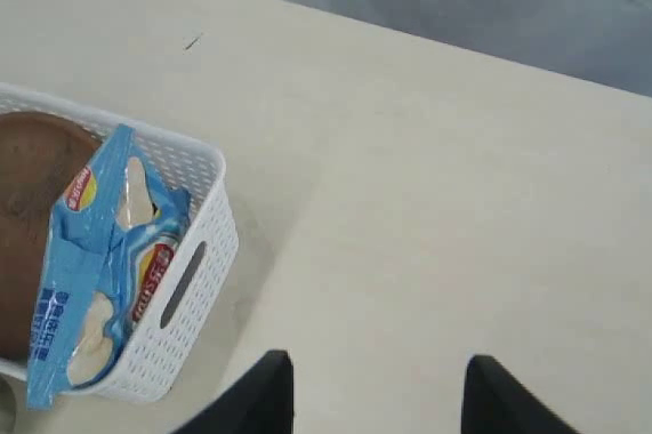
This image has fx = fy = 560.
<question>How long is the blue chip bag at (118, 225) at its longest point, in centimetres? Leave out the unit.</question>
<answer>11.3</answer>
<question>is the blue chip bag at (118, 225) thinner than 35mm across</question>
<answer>no</answer>
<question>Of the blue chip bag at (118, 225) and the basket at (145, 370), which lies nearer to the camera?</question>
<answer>blue chip bag</answer>
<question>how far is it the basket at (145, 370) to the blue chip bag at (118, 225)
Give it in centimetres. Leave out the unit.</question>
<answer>8.9</answer>
